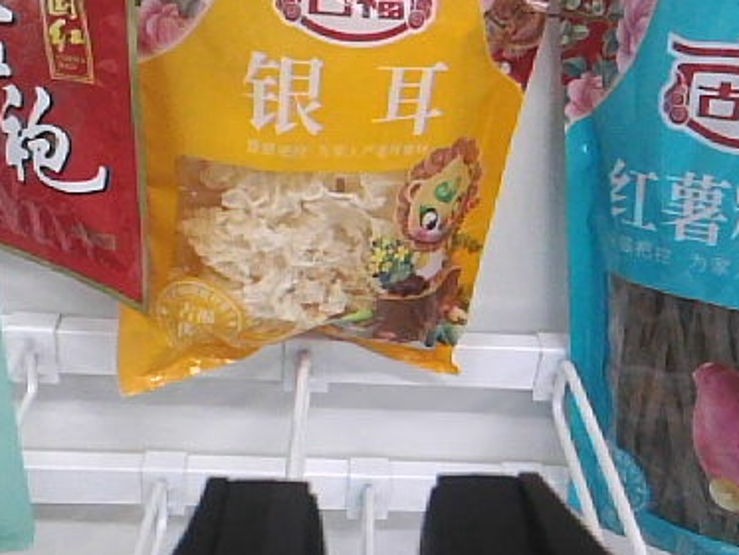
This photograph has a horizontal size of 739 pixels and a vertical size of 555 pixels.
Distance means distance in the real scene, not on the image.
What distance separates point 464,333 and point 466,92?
16.0cm

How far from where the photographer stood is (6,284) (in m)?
0.532

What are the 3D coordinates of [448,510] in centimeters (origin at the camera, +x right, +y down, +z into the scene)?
(0.8, 2.5, 10.5)

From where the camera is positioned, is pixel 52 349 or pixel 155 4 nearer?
pixel 155 4

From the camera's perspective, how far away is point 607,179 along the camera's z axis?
1.551 feet

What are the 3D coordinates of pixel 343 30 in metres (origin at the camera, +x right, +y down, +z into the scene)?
(-0.011, -0.101, 0.400)

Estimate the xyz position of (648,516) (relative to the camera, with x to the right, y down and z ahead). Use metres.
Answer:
(0.150, 0.129, 0.526)

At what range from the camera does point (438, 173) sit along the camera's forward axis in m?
0.449

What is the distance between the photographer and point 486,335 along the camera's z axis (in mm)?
547

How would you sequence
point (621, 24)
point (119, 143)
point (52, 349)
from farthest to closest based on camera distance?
point (52, 349) > point (621, 24) > point (119, 143)

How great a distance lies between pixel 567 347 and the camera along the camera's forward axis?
540 mm

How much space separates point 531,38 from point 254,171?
13.9 centimetres

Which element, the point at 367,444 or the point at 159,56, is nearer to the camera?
the point at 159,56

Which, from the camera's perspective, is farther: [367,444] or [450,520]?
[367,444]

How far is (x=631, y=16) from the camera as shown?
0.443 metres

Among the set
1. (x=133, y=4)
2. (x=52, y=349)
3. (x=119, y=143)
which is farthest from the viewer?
(x=52, y=349)

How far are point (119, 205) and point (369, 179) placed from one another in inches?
4.33

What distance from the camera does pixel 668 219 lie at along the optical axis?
445mm

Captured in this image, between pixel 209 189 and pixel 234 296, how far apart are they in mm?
52

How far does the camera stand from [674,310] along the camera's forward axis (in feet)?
1.518

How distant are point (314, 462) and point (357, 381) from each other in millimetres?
72

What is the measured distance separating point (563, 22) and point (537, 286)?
15.2 centimetres

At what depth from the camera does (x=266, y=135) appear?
1.354 ft
